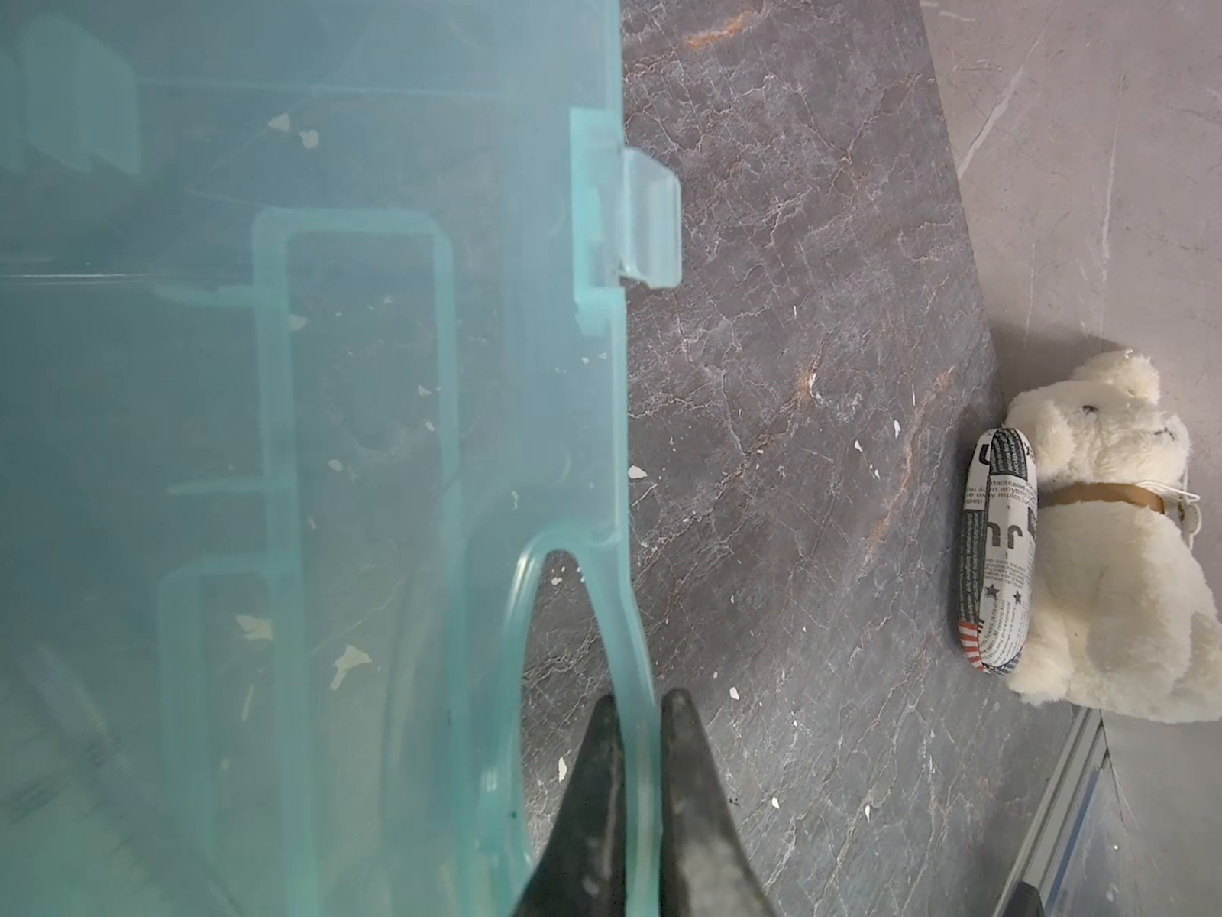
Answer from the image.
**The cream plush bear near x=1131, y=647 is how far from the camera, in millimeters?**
328 mm.

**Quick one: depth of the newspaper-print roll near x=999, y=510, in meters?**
0.344 m.

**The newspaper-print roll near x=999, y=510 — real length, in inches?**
6.2 in.

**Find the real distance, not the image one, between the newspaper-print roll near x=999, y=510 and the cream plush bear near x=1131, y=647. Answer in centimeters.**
11.0 cm.

